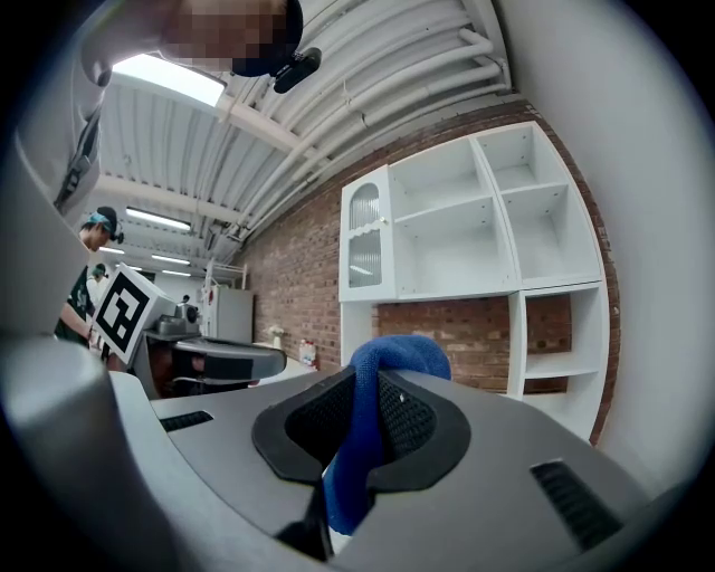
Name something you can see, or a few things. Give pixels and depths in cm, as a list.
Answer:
- cloth (363, 416): 9.0 cm

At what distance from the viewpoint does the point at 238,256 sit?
3361 mm

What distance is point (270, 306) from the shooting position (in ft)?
6.299

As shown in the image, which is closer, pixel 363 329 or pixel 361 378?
pixel 361 378

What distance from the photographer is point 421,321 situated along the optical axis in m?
0.846

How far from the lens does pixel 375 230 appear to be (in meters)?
0.697

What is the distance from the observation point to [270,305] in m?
1.925

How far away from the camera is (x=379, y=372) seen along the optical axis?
94 mm

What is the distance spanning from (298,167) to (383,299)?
62.47 inches

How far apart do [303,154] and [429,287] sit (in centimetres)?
148.2

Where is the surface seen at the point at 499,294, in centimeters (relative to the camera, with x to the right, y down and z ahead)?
(47.3, 3.4, 50.2)

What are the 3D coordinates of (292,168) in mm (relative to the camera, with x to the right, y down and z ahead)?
(-722, -1152, 1396)

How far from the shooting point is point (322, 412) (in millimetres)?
69

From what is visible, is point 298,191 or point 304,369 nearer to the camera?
point 304,369

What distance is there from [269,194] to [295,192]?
41.4cm

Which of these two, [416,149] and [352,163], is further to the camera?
[352,163]

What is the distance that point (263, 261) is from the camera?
2.274m

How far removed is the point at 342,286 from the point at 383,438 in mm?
703
